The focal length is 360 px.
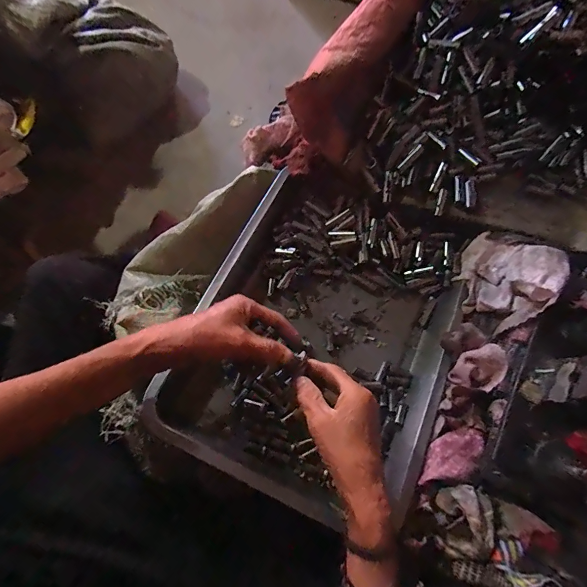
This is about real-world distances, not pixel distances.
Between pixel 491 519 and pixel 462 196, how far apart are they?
0.35 metres

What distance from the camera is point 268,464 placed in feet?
1.27

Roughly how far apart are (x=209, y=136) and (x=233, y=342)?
99.0cm

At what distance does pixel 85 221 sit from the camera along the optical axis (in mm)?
1040

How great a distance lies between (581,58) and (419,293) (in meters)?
0.33

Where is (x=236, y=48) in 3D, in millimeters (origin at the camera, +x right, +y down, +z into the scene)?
(-220, -944, 1384)

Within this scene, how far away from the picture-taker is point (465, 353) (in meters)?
0.39

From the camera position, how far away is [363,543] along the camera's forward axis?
26.1cm

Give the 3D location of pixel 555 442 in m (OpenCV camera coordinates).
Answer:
(0.246, 0.141, 0.338)

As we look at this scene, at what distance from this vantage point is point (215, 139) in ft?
3.70

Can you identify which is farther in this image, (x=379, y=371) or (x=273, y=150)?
(x=273, y=150)

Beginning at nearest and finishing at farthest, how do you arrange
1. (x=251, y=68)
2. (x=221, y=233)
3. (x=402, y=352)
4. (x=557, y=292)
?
(x=557, y=292) < (x=402, y=352) < (x=221, y=233) < (x=251, y=68)

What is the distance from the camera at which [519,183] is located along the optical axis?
0.45m

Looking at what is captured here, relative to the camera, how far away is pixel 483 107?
0.45 metres

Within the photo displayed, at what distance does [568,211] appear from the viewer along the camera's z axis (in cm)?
43.6

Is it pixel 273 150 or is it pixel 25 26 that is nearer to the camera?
pixel 273 150

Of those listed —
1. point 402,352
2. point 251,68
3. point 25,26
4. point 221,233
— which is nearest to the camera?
point 402,352

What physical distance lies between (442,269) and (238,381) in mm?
293

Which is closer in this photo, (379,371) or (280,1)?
(379,371)

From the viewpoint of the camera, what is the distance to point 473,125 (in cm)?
45.8

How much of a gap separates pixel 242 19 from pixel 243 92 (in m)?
0.34

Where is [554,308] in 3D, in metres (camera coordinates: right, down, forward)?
(0.304, 0.017, 0.419)

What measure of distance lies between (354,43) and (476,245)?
27.8cm
